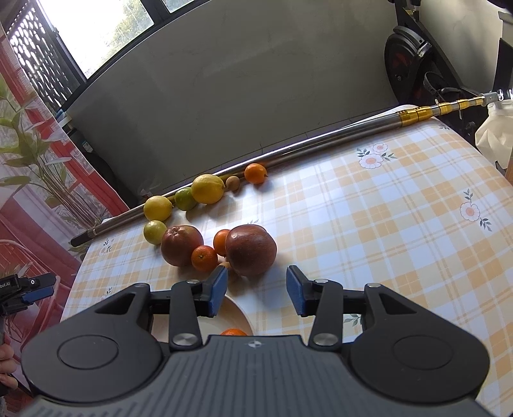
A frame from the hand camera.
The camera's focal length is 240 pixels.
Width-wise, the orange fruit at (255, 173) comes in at 4.0 centimeters.
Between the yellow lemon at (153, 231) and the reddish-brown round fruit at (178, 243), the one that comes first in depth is the reddish-brown round fruit.
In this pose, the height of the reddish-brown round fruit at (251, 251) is 6.0 centimeters.
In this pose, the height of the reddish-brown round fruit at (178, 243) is 5.6 centimeters.
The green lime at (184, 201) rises 3.7 centimeters from the table.
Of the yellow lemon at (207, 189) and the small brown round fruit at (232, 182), the small brown round fruit is less tall.
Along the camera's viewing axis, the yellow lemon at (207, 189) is 42.2 centimeters out.
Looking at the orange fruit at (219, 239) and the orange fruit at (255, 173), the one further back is the orange fruit at (255, 173).
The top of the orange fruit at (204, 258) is 3.2 centimeters above the table.
